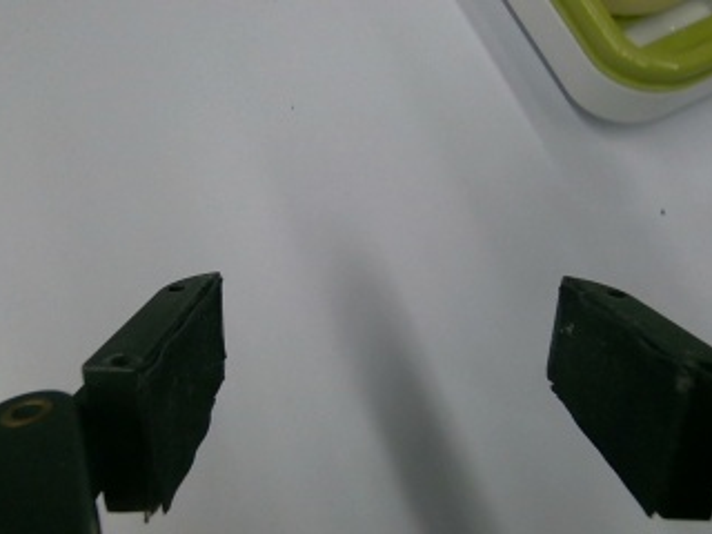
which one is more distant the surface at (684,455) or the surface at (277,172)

the surface at (277,172)

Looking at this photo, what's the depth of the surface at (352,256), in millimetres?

171 mm

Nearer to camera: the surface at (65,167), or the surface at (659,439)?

the surface at (659,439)

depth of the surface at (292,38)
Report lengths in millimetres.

191 mm

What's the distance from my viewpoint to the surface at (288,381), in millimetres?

163 mm

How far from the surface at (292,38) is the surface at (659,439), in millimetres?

180 mm

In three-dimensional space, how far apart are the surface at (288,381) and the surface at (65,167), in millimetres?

122 mm

